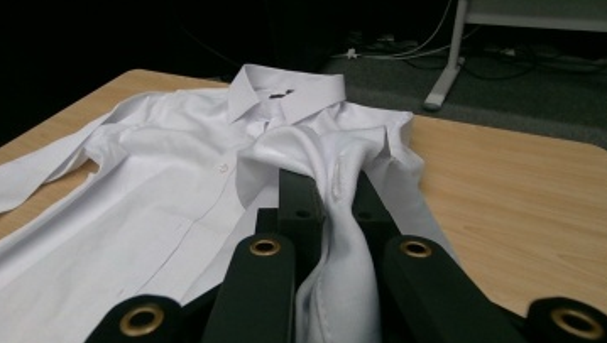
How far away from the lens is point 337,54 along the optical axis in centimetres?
208.2

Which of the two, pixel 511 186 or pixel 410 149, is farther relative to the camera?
pixel 410 149

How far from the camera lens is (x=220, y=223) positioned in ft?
1.280

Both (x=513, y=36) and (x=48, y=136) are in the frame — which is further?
(x=513, y=36)

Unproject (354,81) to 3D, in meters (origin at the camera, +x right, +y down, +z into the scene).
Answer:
(0.252, -0.451, 1.847)

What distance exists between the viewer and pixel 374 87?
1787 millimetres

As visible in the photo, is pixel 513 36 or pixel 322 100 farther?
pixel 513 36

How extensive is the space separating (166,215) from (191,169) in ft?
0.243

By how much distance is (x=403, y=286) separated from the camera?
6.5 centimetres

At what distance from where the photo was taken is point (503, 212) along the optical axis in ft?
1.209

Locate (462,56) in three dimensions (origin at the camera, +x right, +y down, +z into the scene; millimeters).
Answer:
(807, -587, 1890)

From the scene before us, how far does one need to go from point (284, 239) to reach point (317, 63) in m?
1.880

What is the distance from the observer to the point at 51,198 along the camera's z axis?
1.513 feet

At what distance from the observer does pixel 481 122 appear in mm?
1491

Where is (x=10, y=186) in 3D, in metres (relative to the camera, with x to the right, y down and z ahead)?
(-0.385, 0.020, 0.463)

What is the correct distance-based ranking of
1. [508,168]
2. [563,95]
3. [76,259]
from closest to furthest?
1. [76,259]
2. [508,168]
3. [563,95]

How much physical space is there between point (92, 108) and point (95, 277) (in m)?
0.389

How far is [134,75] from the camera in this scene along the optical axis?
28.37 inches

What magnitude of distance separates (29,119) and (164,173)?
2.813 feet

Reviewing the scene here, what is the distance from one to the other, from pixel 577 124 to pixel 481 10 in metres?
0.605

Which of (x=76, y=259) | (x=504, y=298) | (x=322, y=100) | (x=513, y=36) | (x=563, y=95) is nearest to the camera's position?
(x=504, y=298)

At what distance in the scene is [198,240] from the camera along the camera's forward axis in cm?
37.8

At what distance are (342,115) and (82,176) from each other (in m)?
0.367
